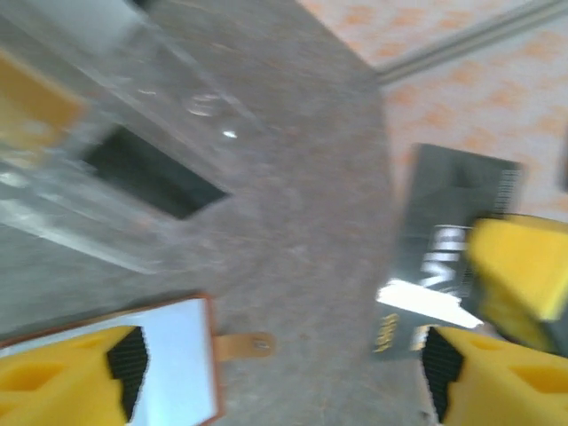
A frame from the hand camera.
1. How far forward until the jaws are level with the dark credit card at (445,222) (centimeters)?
5.0 centimeters in the pointing direction.
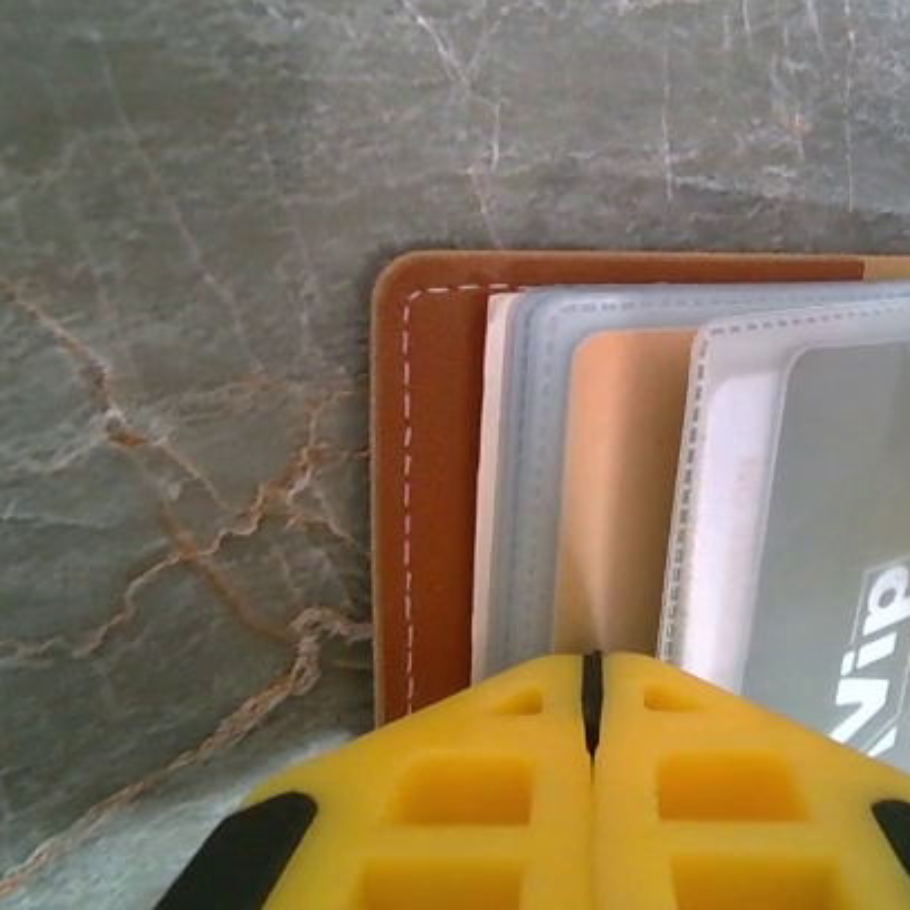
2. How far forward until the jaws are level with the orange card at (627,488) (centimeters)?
0.8 centimeters in the pointing direction.
